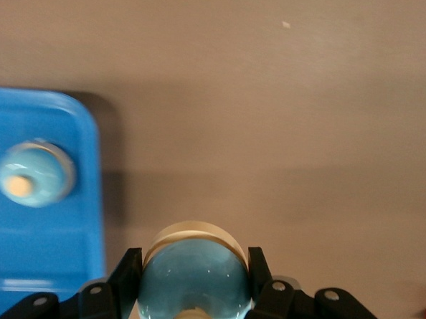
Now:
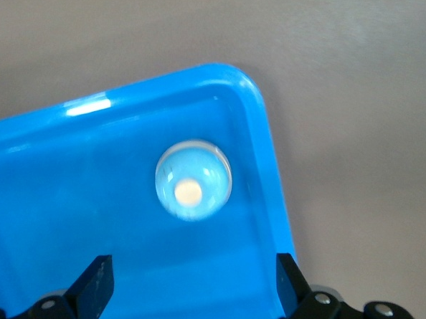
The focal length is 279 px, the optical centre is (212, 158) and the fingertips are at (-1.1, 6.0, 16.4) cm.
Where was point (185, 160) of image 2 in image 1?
[23, 160]
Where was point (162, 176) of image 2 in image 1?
[1, 169]
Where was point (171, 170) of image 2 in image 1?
[9, 166]
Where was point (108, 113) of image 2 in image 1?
out of view
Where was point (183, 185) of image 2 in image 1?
[16, 180]
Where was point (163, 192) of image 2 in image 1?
out of view
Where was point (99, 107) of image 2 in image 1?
out of view
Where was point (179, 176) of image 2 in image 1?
[14, 172]
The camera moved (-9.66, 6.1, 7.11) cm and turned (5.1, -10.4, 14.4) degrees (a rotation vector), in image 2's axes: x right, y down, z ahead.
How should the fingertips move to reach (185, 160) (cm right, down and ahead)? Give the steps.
In image 1: (23, 160)
Lens distortion: small
Without the rotation = (23, 160) rotated by (-5.1, 10.4, -14.4) degrees = (96, 220)
Shift in x = 96 - 185 = -89 px
Pixels from centre = 96 - 212 = -116 px
Depth = (focal length * move right - pixels from centre * move ahead) / shift = (279 * (-9.66) - (-116) * 7.11) / (-89) = (-2695.14 - (-824.76)) / (-89) = -1870.38 / (-89) = 21.0 cm
Right of the camera = (x - centre x) * depth / focal length = (185 - 212) * 21.0 / 279 = -2.0 cm
Down from the camera = (y - centre y) * depth / focal length = (160 - 158) * 21.0 / 279 = 0.2 cm
From the fingertips = (right, down, depth) - fingertips = (-2.0, 0.2, 21.0) - (-1.1, 6.0, 16.4) = (-0.9, -5.8, 4.6) cm
If I closed now, would that point be between the fingertips? no
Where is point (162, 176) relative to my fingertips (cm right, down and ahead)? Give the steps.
In image 1: (1, 169)
Lens distortion: small
Without the rotation = (1, 169) rotated by (-5.1, 10.4, -14.4) degrees = (80, 233)
Shift in x = 80 - 162 = -82 px
Pixels from centre = 80 - 212 = -132 px
Depth = (focal length * move right - pixels from centre * move ahead) / shift = (279 * (-9.66) - (-132) * 7.11) / (-82) = (-2695.14 - (-938.52)) / (-82) = -1756.62 / (-82) = 21.4 cm
Right of the camera = (x - centre x) * depth / focal length = (162 - 212) * 21.4 / 279 = -3.8 cm
Down from the camera = (y - centre y) * depth / focal length = (176 - 158) * 21.4 / 279 = 1.4 cm
From the fingertips = (right, down, depth) - fingertips = (-3.8, 1.4, 21.4) - (-1.1, 6.0, 16.4) = (-2.7, -4.6, 5.0) cm
If I closed now, would that point be between the fingertips? no
